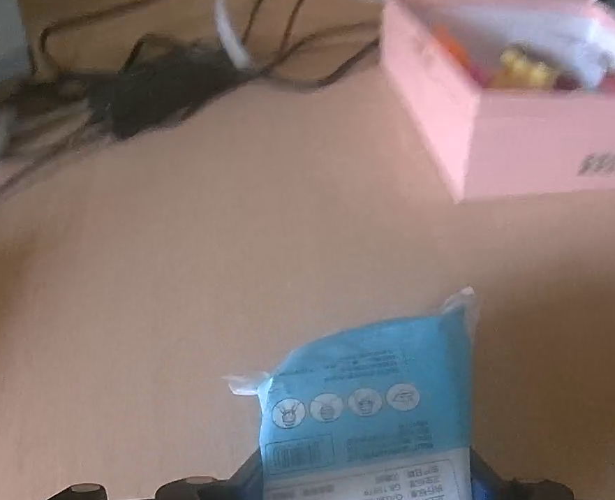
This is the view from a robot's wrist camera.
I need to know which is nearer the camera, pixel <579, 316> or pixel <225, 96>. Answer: pixel <579, 316>
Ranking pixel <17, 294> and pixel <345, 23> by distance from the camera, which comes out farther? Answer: pixel <345, 23>
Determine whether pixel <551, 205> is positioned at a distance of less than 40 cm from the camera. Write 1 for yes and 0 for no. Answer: 1
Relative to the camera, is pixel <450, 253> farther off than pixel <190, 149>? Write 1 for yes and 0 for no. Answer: 0
